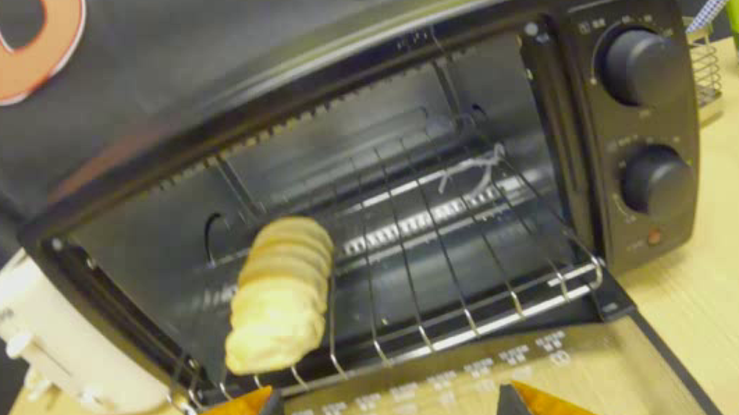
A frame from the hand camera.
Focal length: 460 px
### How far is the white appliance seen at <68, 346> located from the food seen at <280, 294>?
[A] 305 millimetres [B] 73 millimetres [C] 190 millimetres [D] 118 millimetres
C

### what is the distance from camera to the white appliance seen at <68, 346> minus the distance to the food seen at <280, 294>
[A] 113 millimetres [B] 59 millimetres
B

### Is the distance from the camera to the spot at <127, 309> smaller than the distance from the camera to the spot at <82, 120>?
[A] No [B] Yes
B

